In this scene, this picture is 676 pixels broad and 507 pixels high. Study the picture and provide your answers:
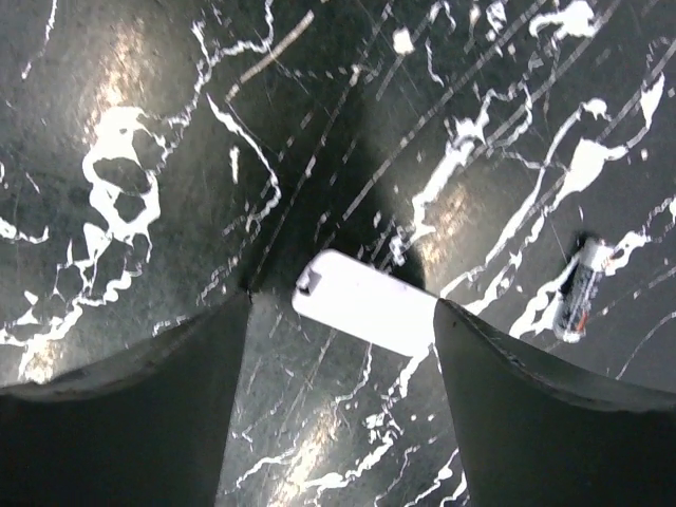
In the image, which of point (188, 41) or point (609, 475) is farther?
point (188, 41)

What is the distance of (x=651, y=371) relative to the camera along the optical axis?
194 millimetres

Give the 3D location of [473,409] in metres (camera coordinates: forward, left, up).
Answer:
(0.111, -0.035, -0.041)

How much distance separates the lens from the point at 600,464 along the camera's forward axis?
6.2 cm

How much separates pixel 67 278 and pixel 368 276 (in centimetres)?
10.6

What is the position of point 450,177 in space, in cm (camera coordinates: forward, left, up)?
(14.5, -3.8, 2.8)

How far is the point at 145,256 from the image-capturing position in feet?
0.47

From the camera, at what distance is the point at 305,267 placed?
0.499ft

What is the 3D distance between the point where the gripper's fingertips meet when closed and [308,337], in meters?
0.02

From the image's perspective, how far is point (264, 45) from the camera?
0.12 meters

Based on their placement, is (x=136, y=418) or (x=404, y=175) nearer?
(x=136, y=418)

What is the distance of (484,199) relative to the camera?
0.15 metres

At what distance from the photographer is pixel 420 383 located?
0.593 feet

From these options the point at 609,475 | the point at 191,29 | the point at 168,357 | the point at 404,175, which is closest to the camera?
the point at 609,475

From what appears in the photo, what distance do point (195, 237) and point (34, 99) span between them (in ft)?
0.20

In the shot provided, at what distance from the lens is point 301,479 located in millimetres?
195

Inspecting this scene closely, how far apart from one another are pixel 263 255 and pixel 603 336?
0.15 m

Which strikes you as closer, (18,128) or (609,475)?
(609,475)

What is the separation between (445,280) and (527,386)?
0.08 metres

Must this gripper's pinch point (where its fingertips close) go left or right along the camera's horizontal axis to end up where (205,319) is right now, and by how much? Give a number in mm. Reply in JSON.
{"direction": "left", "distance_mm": 38}

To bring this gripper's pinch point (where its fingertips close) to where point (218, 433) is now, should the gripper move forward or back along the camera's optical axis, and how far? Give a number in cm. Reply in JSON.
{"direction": "back", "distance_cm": 3.5}

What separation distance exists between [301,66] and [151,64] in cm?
4.4

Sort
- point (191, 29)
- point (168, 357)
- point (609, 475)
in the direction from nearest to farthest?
point (609, 475) → point (168, 357) → point (191, 29)

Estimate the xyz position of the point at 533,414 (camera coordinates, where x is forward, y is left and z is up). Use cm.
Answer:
(7.9, -3.7, -3.0)

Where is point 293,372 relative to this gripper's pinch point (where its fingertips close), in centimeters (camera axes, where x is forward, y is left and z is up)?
(2.1, 1.8, -2.8)

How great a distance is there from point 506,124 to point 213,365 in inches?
4.74

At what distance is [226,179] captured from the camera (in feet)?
0.45
